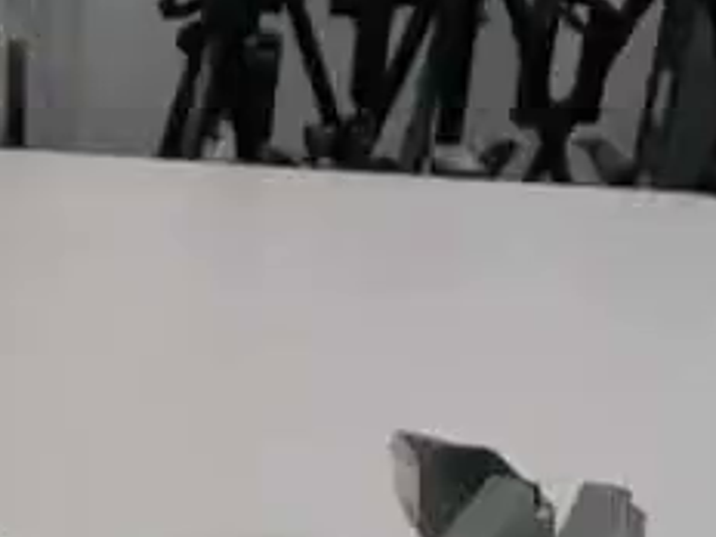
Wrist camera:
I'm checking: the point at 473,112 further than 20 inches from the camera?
Yes
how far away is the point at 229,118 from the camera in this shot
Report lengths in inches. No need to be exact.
44 inches
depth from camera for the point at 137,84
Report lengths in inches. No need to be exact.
60 inches
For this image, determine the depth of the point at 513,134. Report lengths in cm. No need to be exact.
140 centimetres
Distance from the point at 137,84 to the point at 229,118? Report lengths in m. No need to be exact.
0.47 metres
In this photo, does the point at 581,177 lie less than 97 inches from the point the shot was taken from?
Yes
